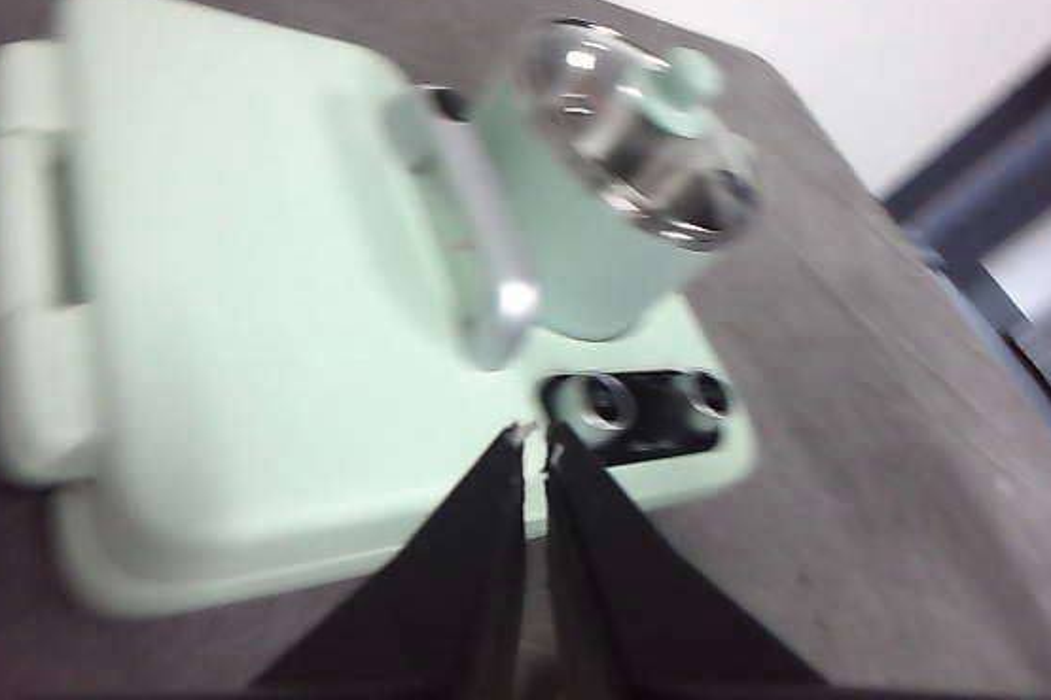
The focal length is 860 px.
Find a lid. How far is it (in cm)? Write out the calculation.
Position in the image: (623, 112)
Endpoints: (539, 24), (750, 214)
Apparent size = √((750 − 539)² + (214 − 24)²) = 284 px
True size ≈ 15.2 cm
Distance from the camera = focal length × true size / apparent size = 860 × 15.2 / 284 = 46.0 cm
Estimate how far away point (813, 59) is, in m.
1.179
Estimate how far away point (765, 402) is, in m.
0.622
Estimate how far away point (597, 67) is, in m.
0.491
